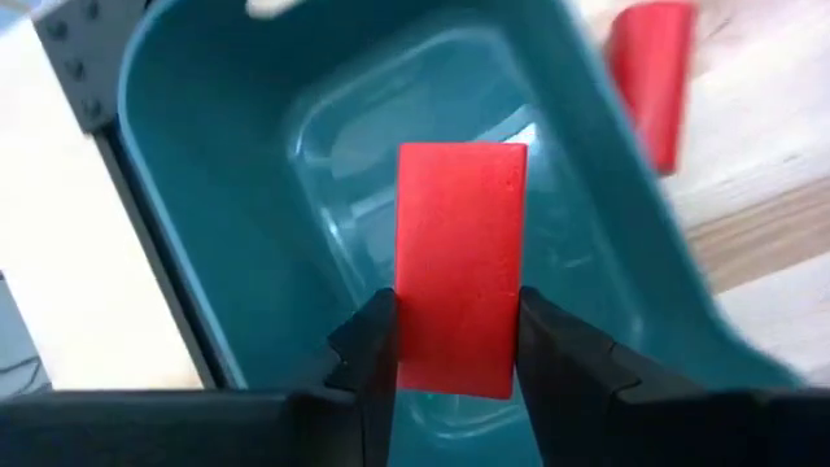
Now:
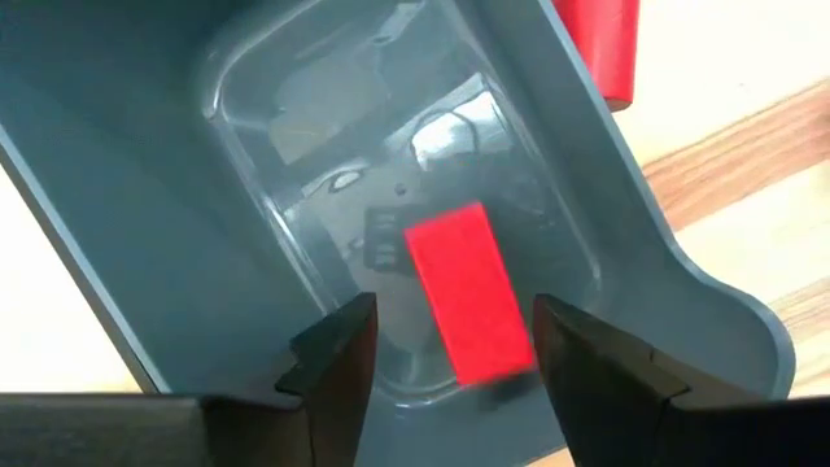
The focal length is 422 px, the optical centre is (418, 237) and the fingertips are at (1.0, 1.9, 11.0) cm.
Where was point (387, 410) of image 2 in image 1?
[429, 440]
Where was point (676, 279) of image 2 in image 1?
[707, 337]
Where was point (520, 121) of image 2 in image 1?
[562, 152]
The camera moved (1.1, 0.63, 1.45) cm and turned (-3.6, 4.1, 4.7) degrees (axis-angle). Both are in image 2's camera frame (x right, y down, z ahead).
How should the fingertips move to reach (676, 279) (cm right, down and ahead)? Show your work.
In image 1: (707, 337)
Lens distortion: too large to triangulate
Depth by eye: about 13.1 cm
Right of the camera = (x - centre x) * depth / focal length = (676 - 418) * 13.1 / 422 = 8.0 cm
Down from the camera = (y - centre y) * depth / focal length = (279 - 237) * 13.1 / 422 = 1.3 cm
Offset = (right, down, depth) - fingertips = (8.0, 1.3, 13.1) - (1.0, 1.9, 11.0) = (7.0, -0.6, 2.1) cm
Is that point where the fingertips would close? no
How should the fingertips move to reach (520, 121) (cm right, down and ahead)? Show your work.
In image 1: (562, 152)
Lens distortion: small
With the camera's turn undone = (562, 152) rotated by (3.6, -4.1, -4.7) degrees = (523, 116)
Shift in y = 116 - 121 = -5 px, too small to triangulate
Depth by eye: about 17.3 cm
Right of the camera = (x - centre x) * depth / focal length = (520 - 418) * 17.3 / 422 = 4.2 cm
Down from the camera = (y - centre y) * depth / focal length = (121 - 237) * 17.3 / 422 = -4.8 cm
Offset = (right, down, depth) - fingertips = (4.2, -4.8, 17.3) - (1.0, 1.9, 11.0) = (3.2, -6.7, 6.3) cm
Is that point where the fingertips would close? no
